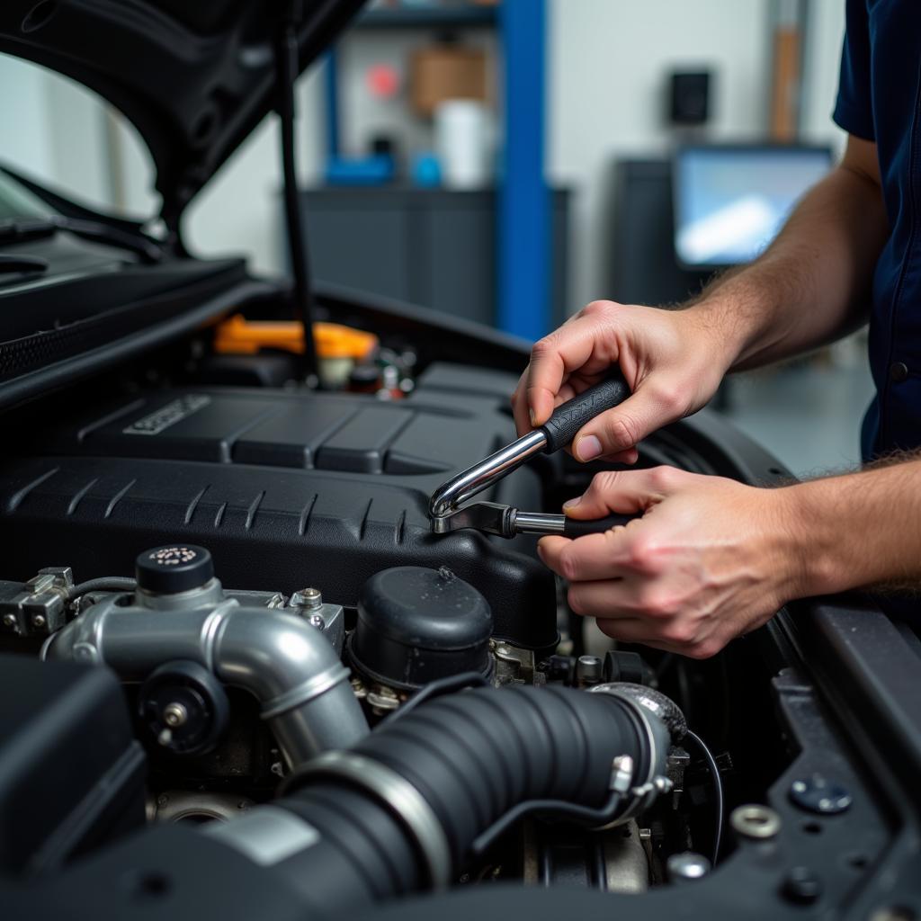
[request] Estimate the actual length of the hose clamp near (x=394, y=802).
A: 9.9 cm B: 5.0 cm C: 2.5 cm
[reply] A
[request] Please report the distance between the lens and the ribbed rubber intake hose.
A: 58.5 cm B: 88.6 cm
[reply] B
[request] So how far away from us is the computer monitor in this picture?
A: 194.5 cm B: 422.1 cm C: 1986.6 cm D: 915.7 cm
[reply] B
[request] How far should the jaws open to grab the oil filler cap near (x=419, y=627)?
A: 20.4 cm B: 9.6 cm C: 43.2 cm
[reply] B
